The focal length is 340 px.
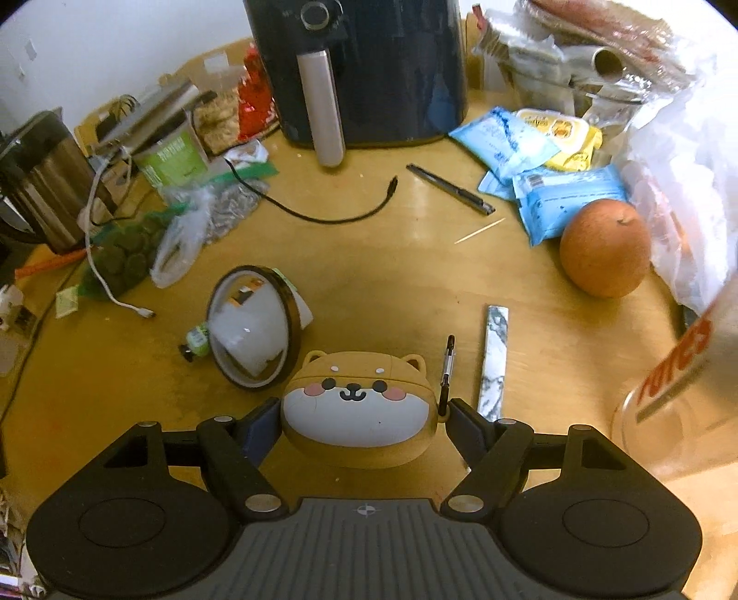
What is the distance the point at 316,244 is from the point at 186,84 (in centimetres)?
33.3

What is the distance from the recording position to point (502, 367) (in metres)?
0.215

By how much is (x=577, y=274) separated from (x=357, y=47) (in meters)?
0.309

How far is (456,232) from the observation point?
30.1 centimetres

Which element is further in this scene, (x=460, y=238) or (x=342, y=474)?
(x=460, y=238)

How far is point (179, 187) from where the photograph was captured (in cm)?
39.1

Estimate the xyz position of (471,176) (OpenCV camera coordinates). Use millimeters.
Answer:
(116, -159, 345)

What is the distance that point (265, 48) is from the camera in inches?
12.05

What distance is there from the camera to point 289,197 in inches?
14.82

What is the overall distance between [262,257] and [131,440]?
27.3cm

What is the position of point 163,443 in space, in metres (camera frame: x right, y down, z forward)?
(-0.055, 0.033, 0.078)

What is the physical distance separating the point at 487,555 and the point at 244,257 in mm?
340

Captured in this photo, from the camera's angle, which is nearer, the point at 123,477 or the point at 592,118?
the point at 123,477

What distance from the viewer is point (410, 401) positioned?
0.391 ft

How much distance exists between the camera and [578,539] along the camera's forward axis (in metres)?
0.040

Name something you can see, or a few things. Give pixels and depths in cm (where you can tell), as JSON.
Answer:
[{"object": "pen", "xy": [449, 189], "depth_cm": 32.7}, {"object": "orange fruit", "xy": [604, 249], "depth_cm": 20.2}, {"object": "black ring", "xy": [254, 330]}, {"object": "marbled stick", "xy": [493, 362], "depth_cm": 21.8}, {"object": "black cable", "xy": [324, 221]}]

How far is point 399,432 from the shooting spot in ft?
0.374

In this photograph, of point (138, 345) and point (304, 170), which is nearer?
point (138, 345)
